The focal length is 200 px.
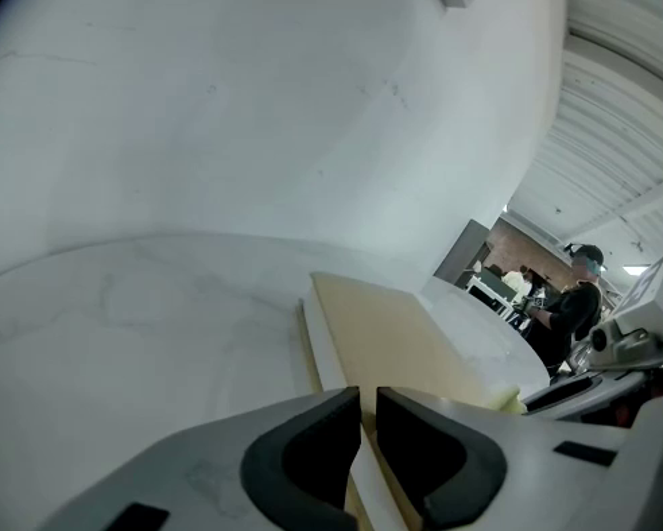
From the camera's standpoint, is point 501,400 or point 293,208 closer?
point 501,400

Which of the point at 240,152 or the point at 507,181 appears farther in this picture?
the point at 507,181

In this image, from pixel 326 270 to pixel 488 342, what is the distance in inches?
15.14

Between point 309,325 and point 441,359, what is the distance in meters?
0.13

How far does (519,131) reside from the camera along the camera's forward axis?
2.332 ft

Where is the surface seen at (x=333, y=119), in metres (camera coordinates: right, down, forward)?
(-0.003, -0.219, 0.276)

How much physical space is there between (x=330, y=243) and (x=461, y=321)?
0.34 meters

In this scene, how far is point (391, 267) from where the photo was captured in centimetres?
48.6

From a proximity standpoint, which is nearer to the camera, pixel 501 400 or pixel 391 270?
pixel 501 400

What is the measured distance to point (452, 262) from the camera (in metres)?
1.05

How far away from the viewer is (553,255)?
13.031ft

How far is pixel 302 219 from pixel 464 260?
103.4cm

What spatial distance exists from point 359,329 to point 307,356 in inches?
2.30

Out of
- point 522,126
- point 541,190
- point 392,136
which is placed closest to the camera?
point 392,136

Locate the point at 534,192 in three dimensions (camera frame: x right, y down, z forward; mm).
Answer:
(3991, -1644, 2852)

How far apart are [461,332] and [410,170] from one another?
383 mm

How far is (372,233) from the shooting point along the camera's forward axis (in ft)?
1.65

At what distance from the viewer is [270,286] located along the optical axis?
23.6 cm

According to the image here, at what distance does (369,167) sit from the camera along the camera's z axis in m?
0.37

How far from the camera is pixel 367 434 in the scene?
89 millimetres

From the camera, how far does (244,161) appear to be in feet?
0.81

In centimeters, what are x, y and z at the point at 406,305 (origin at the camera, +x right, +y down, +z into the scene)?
(8.5, 4.5, 21.8)

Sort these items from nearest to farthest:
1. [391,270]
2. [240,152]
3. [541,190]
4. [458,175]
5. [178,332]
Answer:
[178,332] < [240,152] < [391,270] < [458,175] < [541,190]
